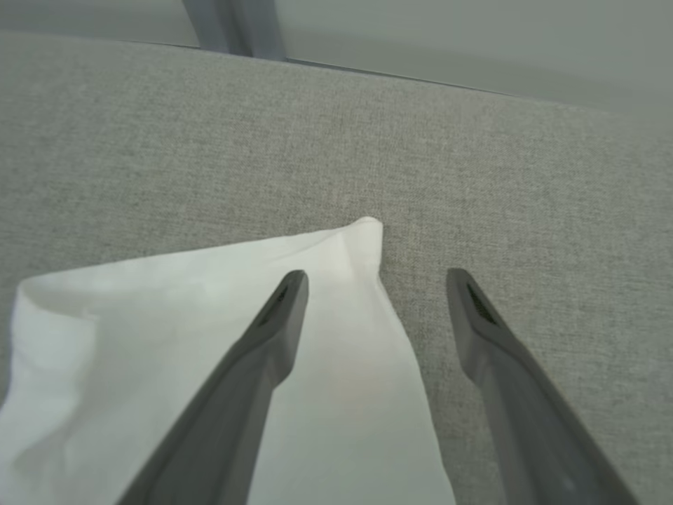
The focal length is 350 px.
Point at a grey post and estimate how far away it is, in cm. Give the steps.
Pixel: (230, 27)
Opposite edges: (195, 30), (280, 30)
Apparent size = 280 − 195 = 85 px
Actual size ≈ 11.4 cm
Depth = focal length × actual size / apparent size = 350 × 11.4 / 85 = 46.9 cm
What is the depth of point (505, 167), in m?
0.15
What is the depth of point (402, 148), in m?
0.15
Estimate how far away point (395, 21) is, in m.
0.40
